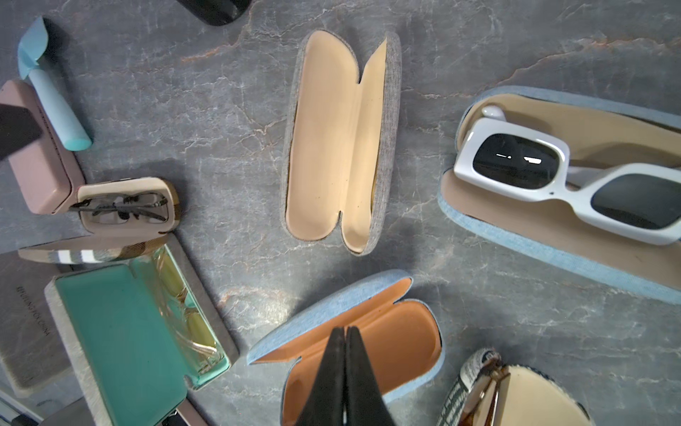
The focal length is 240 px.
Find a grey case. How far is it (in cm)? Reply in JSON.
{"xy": [339, 140], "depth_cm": 21.5}
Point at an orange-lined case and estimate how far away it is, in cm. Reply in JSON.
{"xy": [387, 332], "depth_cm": 20.8}
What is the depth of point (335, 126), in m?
0.21
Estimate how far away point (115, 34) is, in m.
0.29
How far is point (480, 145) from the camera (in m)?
0.17
